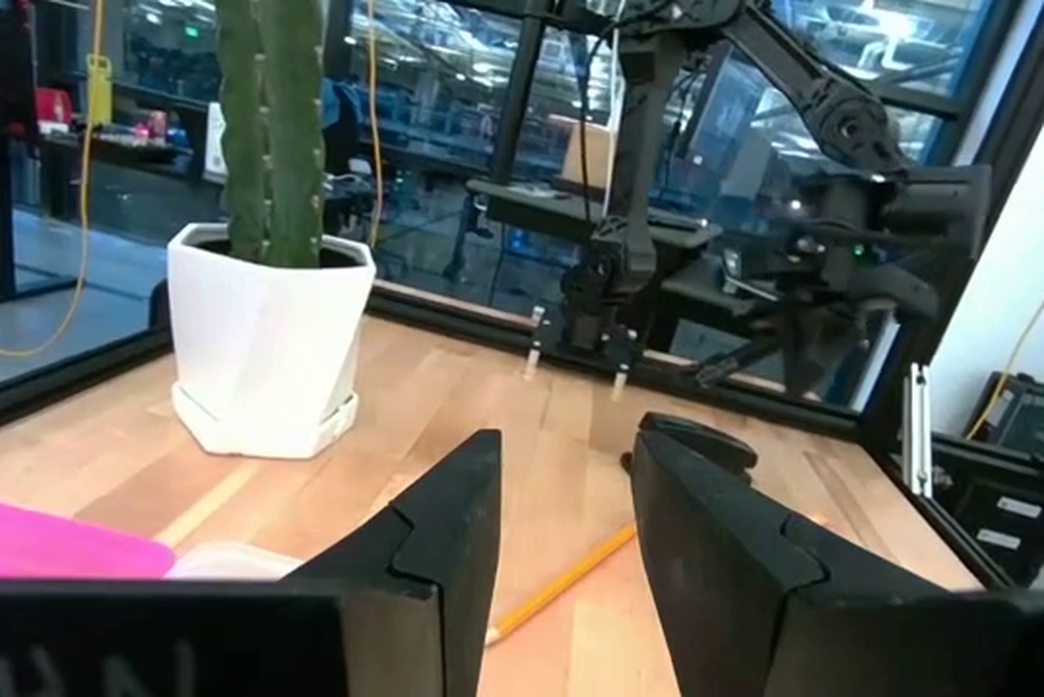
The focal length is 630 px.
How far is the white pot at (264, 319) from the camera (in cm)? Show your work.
True size ≈ 12.0 cm
Opposite edges: (174, 334), (355, 354)
Apparent size = sqrt((355 - 174)^2 + (354 - 334)^2) = 182 px
Distance from the camera = focal length * true size / apparent size = 630 * 12.0 / 182 = 41.5 cm
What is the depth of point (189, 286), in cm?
39.4
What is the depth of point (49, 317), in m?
2.713
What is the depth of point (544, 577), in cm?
38.3
